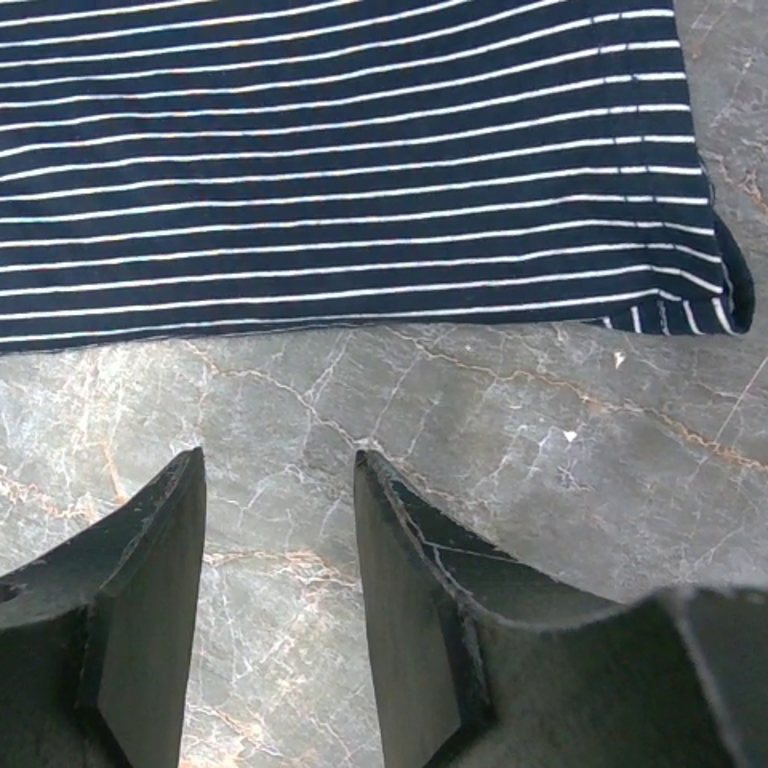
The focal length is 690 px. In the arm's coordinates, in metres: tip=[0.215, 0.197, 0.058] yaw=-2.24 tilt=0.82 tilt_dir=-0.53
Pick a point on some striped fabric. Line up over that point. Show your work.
Striped fabric: pixel (42, 175)
Spot straight below the gripper: (305, 431)
Error right in the image ≈ -0.075 m
Error up in the image ≈ 0.073 m
Image right, in the arm's axes = (cos(yaw), sin(yaw)) = (cos(-2.24), sin(-2.24)) = (-0.620, -0.784)
Image up, in the arm's axes = (-sin(yaw), cos(yaw)) = (0.784, -0.620)
Move = error right × image right + error up × image up = -0.075 × (-0.620, -0.784) + 0.073 × (0.784, -0.620) = (0.104, 0.014) m
Goal = tip + move = (0.215, 0.197) + (0.104, 0.014) = (0.319, 0.211) m
Length of the move = √(0.104² + 0.014²) = 0.105 m
Already lined up (within 0.02 m)? 0.105 ≥ 0.02, so no
